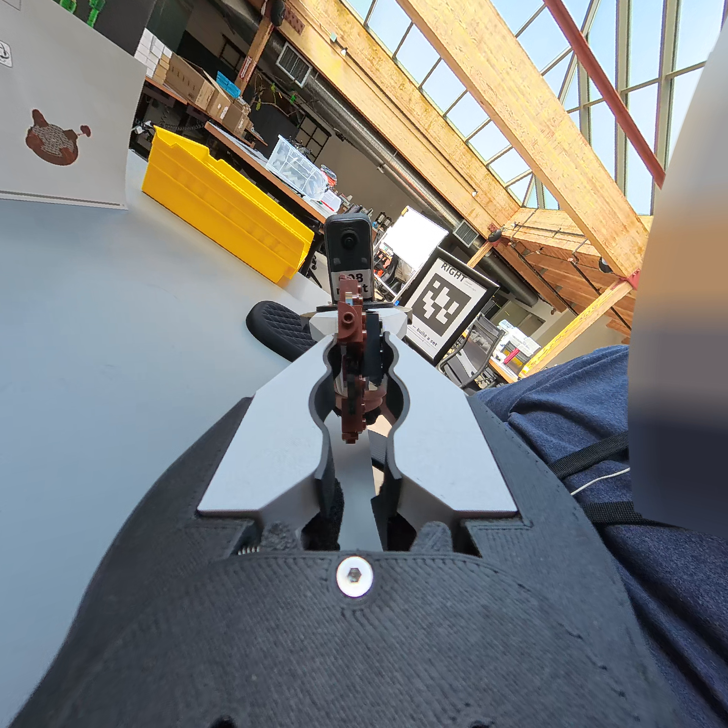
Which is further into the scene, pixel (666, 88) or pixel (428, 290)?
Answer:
pixel (666, 88)
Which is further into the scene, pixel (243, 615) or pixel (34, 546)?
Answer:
pixel (34, 546)
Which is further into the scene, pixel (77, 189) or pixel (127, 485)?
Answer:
pixel (77, 189)
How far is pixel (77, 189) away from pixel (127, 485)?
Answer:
about 38.7 centimeters
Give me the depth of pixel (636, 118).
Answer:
about 484.3 centimeters
